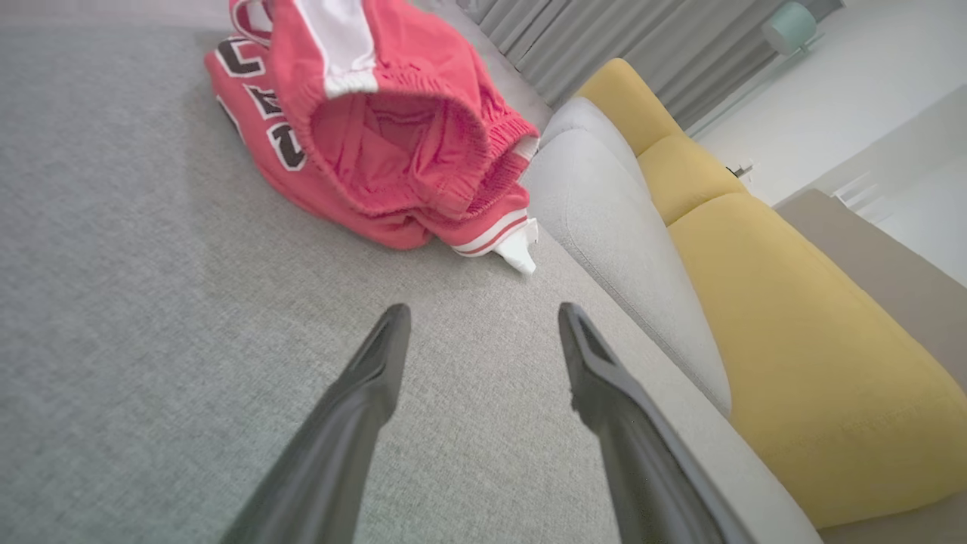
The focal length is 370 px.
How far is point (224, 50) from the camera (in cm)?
17.4
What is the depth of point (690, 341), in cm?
70.9
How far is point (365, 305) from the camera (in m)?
0.18
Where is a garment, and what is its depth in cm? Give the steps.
Position in the image: (387, 138)
Opposite edges: (235, 123), (535, 130)
Apparent size = √((535 - 235)² + (130 - 123)²) = 300 px
Actual size ≈ 15.5 cm
Distance from the camera = focal length × actual size / apparent size = 370 × 15.5 / 300 = 19.1 cm
